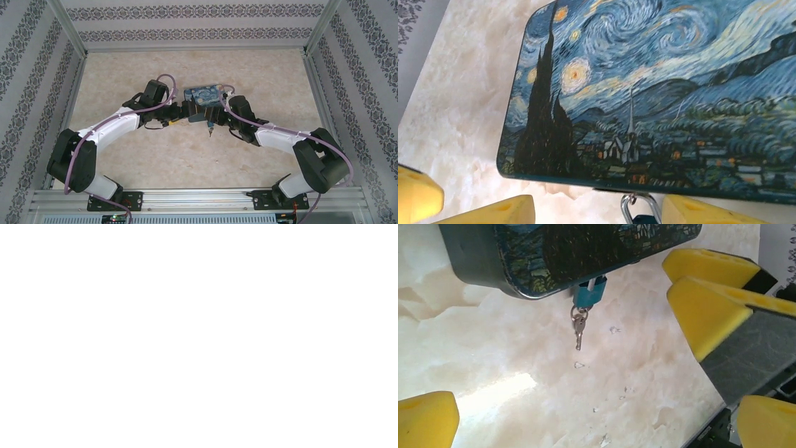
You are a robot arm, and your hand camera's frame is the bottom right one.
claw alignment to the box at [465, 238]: 6 cm left, 4 cm up
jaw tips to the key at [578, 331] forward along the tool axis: 14 cm
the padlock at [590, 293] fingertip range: 13 cm
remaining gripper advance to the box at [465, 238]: 6 cm
